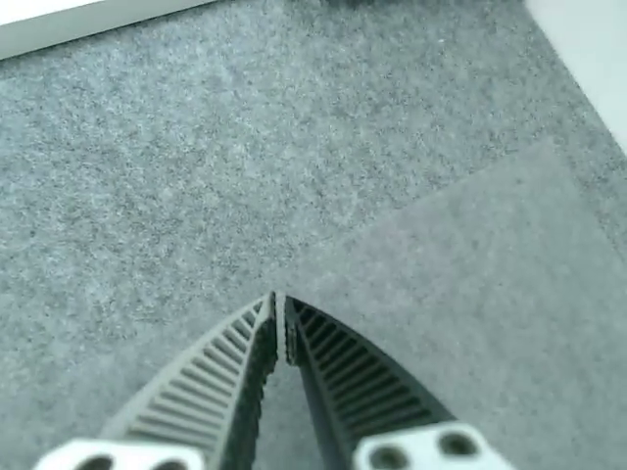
1. distance the spot at pixel [541, 99] and the spot at pixel [302, 90]
Report lengths in centimeters.
20.0 cm.
2. Which lies at a shorter distance from the camera: the spot at pixel [328, 149] or the spot at pixel [461, 17]?
The spot at pixel [328, 149].
3. Any idea how far the spot at pixel [300, 426] is from the spot at pixel [362, 182], in centimeters?
13.7 cm.
4. How far apart are the spot at pixel [328, 149] and the spot at pixel [461, 17] in real space, point to point, in centimeters?
17.7 cm.
